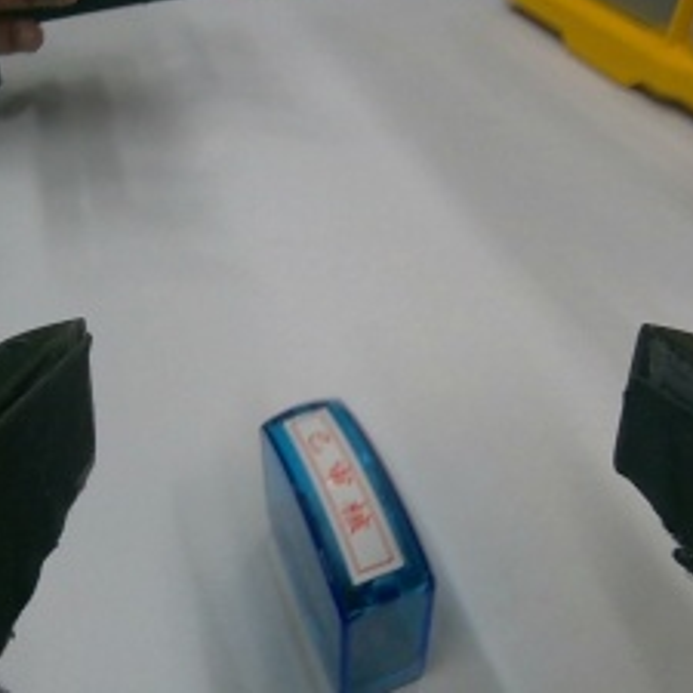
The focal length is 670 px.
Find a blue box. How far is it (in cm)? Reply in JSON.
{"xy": [358, 577], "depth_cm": 12.1}
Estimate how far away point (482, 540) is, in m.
0.181
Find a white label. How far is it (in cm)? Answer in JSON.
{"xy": [358, 522], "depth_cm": 12.6}
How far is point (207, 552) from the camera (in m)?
0.185
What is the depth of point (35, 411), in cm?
7.7
